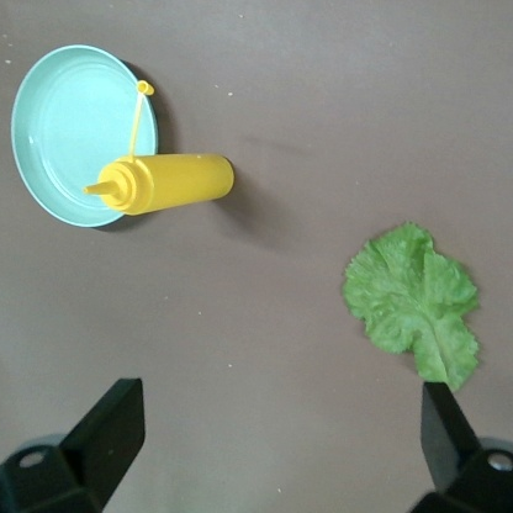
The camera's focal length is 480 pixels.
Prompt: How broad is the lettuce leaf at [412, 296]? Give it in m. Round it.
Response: About 0.15 metres.

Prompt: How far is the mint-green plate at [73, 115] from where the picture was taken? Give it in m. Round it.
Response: Around 0.55 metres.

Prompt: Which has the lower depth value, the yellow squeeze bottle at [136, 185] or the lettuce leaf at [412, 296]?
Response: The yellow squeeze bottle is nearer the lens.

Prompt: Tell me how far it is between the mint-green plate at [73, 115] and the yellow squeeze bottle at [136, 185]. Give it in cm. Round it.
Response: Best guess: 25 centimetres.

